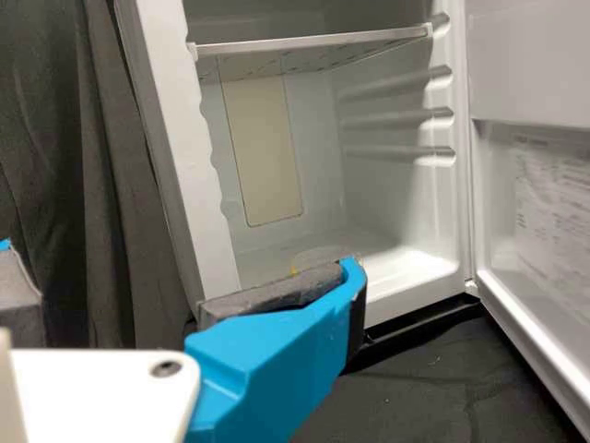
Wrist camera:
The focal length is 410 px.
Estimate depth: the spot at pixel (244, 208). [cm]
61.7 cm
